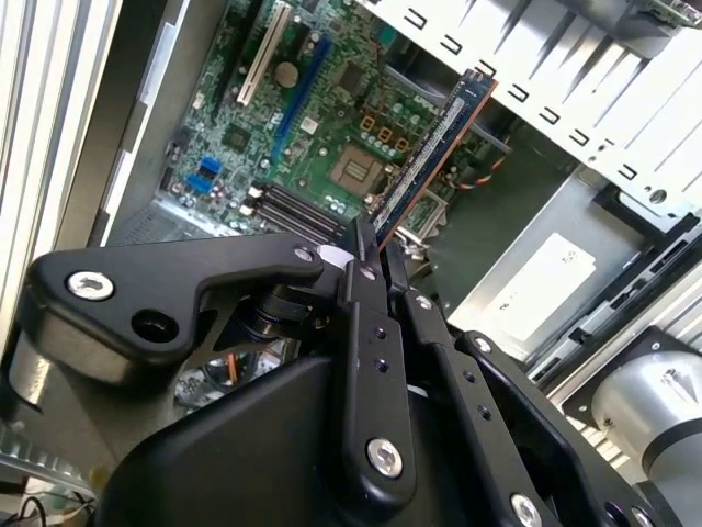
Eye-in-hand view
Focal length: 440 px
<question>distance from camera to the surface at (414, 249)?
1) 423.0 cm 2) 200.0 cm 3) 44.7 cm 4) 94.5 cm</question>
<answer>3)</answer>
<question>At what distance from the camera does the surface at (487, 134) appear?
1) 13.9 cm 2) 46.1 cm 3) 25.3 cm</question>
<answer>3)</answer>
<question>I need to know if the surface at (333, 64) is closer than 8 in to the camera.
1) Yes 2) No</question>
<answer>2)</answer>
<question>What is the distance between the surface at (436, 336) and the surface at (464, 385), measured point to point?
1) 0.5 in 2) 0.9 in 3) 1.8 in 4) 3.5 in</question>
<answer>2)</answer>
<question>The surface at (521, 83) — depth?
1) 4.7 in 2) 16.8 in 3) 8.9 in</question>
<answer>3)</answer>
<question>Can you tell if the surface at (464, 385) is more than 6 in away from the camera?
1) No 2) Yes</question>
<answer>1)</answer>
